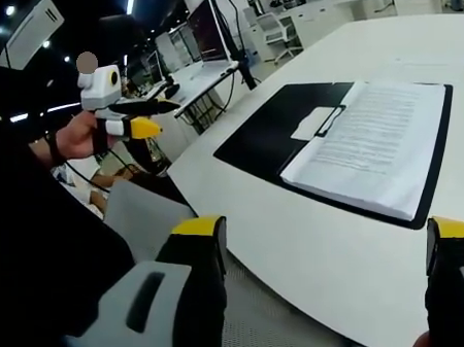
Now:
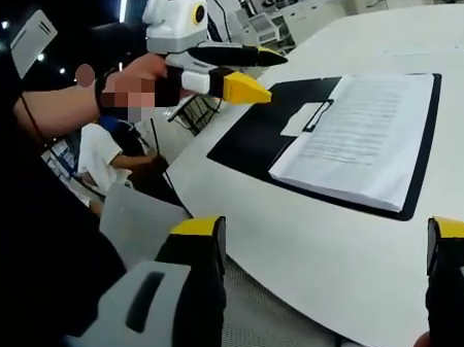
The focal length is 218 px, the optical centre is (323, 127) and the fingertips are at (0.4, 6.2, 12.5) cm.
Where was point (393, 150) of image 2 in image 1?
[406, 160]
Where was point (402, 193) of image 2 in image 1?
[415, 202]
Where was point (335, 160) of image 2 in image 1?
[348, 166]
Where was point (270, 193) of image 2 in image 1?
[280, 196]
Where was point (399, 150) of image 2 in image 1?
[412, 160]
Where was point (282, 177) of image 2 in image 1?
[293, 181]
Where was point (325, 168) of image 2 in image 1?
[338, 174]
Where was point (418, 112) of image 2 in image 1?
[430, 123]
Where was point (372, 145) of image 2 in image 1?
[385, 154]
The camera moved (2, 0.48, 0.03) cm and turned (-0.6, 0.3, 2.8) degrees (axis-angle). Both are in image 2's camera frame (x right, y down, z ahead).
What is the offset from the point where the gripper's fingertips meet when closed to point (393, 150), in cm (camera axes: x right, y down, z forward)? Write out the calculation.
Match in image 1: (406, 160)
Lens distortion: too large to triangulate
Depth by eye: about 28.5 cm
Right of the camera: about 9.6 cm
Down from the camera: about 3.2 cm
From the fingertips = (right, down, depth) - fingertips = (9.6, 3.2, 28.5) - (0.4, 6.2, 12.5) = (9.2, -3.0, 16.0) cm
Is that point where the fingertips would close? no
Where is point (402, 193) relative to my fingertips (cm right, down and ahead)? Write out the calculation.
Match in image 1: (415, 202)
Lens distortion: too large to triangulate
Depth by eye: about 23.6 cm
Right of the camera: about 9.3 cm
Down from the camera: about 7.7 cm
From the fingertips = (right, down, depth) - fingertips = (9.3, 7.7, 23.6) - (0.4, 6.2, 12.5) = (8.9, 1.5, 11.1) cm
Is that point where the fingertips would close? no
